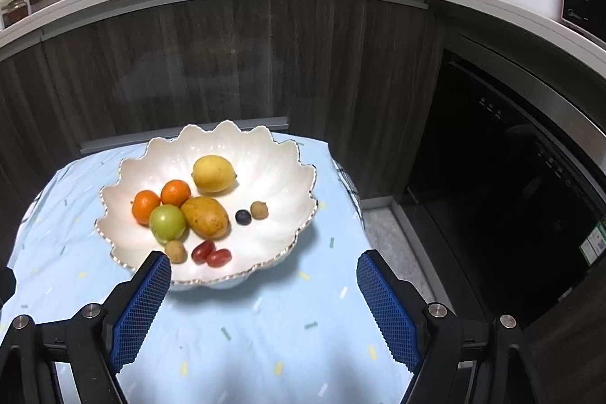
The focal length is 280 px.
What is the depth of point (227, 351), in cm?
24.3
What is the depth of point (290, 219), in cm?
34.4
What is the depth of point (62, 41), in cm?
46.3
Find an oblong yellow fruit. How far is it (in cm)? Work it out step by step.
Pixel: (213, 173)
Edge pixels: (195, 182), (231, 164)
Apparent size = sqrt((231 - 195)^2 + (182 - 164)^2) = 40 px
Real size ≈ 5.8 cm
Depth = focal length * real size / apparent size = 280 * 5.8 / 40 = 40.6 cm
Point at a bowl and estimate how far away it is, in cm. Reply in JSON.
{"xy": [270, 171], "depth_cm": 41.5}
